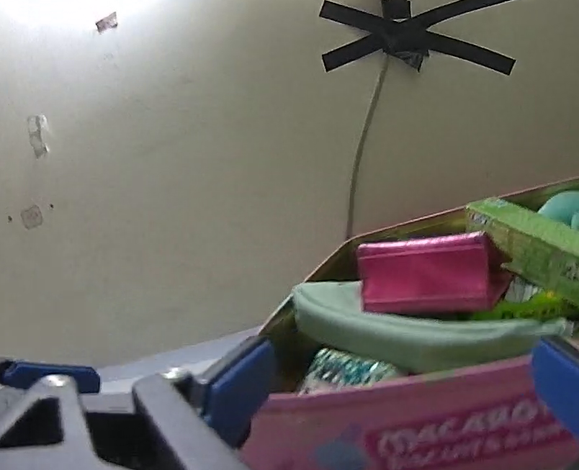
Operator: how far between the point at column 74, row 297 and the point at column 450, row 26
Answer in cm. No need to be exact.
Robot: 57 cm
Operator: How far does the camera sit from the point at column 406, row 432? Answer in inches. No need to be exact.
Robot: 10 in
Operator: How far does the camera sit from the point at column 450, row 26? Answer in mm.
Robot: 516 mm
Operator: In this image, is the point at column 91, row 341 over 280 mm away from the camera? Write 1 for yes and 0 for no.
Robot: 1
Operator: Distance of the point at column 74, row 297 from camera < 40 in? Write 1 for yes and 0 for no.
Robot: 1
